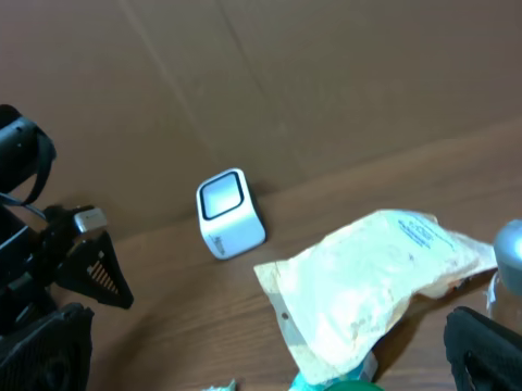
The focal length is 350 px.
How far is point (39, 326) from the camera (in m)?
0.075
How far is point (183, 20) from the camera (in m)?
0.528
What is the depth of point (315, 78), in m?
0.542
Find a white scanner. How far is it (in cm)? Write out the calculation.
Pixel: (231, 213)
Edge pixels: (199, 225), (254, 204)
Size in the image = √((254 - 199)² + (225 - 204)²) = 59 px
True size ≈ 9.1 cm
Distance = focal length × true size / size in the image = 350 × 9.1 / 59 = 54.0 cm
